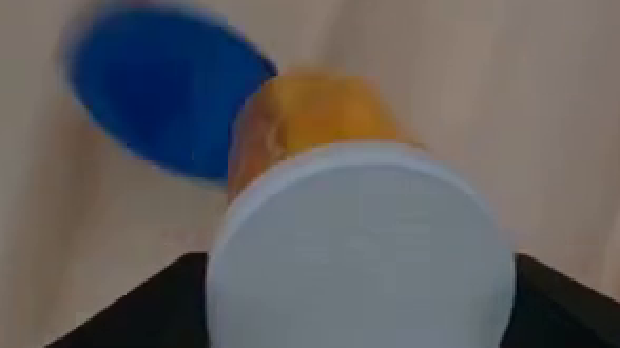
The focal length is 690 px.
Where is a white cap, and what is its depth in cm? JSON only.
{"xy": [363, 260], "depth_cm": 9.2}
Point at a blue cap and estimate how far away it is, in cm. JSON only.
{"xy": [165, 72], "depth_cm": 16.7}
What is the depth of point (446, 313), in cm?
9.7
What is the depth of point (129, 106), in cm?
16.9
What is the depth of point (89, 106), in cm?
17.6
